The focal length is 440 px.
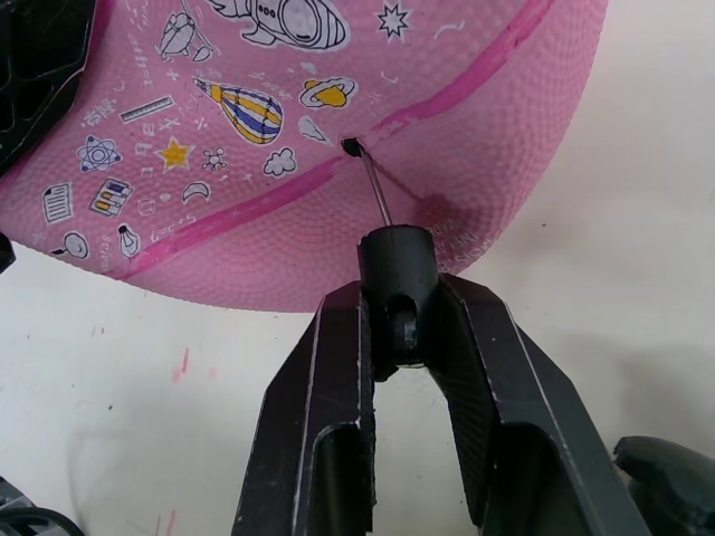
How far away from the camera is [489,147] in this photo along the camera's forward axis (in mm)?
86

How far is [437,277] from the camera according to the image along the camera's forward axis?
9.1cm

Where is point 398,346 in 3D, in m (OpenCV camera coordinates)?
(0.008, 0.016, 0.084)

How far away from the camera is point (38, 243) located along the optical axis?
12.0 cm

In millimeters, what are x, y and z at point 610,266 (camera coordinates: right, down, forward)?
(84, 1, 143)

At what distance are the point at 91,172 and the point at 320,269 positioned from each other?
2.63 inches

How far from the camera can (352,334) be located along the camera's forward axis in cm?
7.4

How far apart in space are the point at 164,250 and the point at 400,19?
0.088 metres

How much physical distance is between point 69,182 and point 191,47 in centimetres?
5.0

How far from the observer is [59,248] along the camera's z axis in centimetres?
12.0

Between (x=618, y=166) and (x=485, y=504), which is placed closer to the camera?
(x=485, y=504)

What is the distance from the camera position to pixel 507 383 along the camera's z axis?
63mm

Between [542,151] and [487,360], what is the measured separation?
0.047 meters

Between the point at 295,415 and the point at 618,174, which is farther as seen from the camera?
the point at 618,174

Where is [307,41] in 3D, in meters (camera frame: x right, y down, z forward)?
(-0.009, -0.042, 0.083)

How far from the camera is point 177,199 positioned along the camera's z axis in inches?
4.73

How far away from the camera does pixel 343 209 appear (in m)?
0.113

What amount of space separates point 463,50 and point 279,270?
2.93 inches

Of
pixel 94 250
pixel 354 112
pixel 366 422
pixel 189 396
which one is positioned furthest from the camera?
pixel 189 396

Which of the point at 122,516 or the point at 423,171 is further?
the point at 122,516

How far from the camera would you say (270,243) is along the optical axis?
121 millimetres

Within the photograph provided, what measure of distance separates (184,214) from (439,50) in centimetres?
8.1

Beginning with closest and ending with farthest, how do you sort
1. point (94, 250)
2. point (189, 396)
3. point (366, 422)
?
point (366, 422)
point (94, 250)
point (189, 396)
